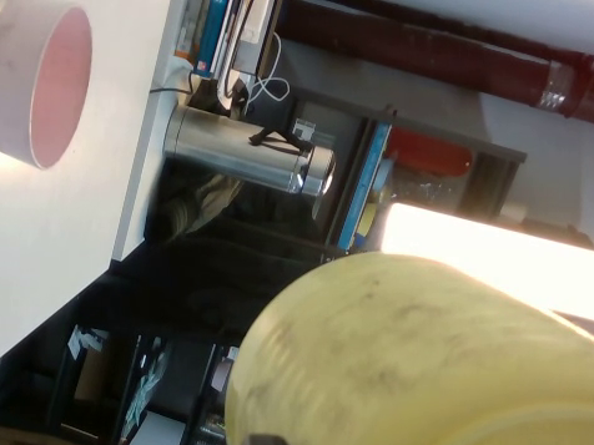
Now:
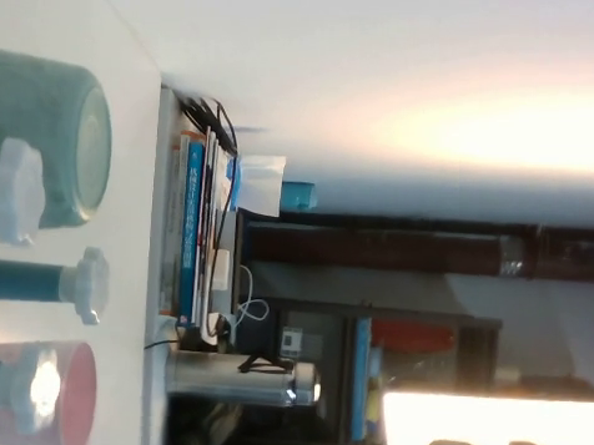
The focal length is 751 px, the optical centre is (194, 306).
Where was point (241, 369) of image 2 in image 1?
[252, 141]
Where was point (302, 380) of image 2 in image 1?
[316, 167]
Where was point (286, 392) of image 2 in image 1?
[296, 176]
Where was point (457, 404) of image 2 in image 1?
[465, 228]
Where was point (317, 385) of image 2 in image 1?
[330, 176]
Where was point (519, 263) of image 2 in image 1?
[562, 97]
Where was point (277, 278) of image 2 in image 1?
[302, 62]
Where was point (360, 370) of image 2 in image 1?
[364, 179]
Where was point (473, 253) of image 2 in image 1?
[518, 76]
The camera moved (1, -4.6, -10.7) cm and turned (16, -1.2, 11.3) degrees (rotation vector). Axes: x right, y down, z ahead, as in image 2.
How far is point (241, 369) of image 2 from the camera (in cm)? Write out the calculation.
Same point in image 1: (252, 141)
Lens distortion: small
Without the rotation = (252, 141) rotated by (-16, 1.2, -11.3) degrees = (254, 342)
Shift in y = 342 - 369 = -27 px
Pixels from centre = 342 - 306 = 36 px
Depth = (focal length × move down - pixels from centre × move ahead) / shift = (751 × (-4.6) - 36 × (-10.7)) / (-27) = (-3454.6 - (-385.2)) / (-27) = -3069.4 / (-27) = 113.7 cm
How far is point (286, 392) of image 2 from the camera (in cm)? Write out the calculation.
Same point in image 1: (296, 176)
Lens distortion: small
Without the rotation = (296, 176) rotated by (-16, 1.2, -11.3) degrees = (304, 367)
Shift in y = 367 - 392 = -25 px
Pixels from centre = 367 - 306 = 61 px
Depth = (focal length × move down - pixels from centre × move ahead) / shift = (751 × (-4.6) - 61 × (-10.7)) / (-25) = (-3454.6 - (-652.7)) / (-25) = -2801.9 / (-25) = 112.1 cm
